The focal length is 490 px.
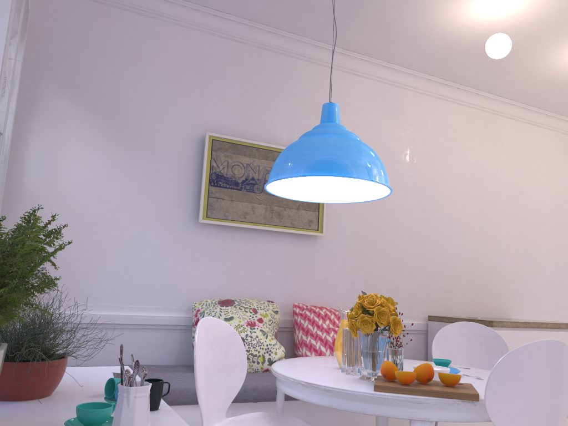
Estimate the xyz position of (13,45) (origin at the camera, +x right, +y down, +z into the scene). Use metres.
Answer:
(-1.28, -0.80, 2.33)

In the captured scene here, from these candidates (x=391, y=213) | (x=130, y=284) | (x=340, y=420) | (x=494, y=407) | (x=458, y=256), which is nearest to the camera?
(x=494, y=407)

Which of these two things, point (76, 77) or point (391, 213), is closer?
point (76, 77)

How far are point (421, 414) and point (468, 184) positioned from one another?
3.23m

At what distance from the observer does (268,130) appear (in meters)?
3.67

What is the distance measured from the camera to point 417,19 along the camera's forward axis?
3.50 m

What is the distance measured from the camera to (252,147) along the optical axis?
11.5ft

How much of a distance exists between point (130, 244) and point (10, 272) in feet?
6.87

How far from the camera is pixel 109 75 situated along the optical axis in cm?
321

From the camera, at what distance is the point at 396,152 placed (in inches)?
164

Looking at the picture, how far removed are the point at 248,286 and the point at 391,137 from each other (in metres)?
1.80

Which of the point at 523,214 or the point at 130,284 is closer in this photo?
the point at 130,284

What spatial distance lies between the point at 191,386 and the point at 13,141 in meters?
1.78

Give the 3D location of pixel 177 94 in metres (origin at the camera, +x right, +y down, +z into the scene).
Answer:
(-0.73, -0.82, 3.39)

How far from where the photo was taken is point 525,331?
359cm

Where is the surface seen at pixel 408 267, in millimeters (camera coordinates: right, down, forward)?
(1032, 453, 4077)

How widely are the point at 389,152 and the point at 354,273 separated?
109cm

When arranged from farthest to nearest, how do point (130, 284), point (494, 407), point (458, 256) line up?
point (458, 256)
point (130, 284)
point (494, 407)

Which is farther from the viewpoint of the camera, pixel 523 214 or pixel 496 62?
pixel 523 214

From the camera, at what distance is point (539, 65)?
4088mm

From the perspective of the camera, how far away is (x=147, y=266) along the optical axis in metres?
3.16

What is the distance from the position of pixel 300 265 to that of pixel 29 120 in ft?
6.64

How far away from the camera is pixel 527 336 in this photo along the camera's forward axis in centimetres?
360
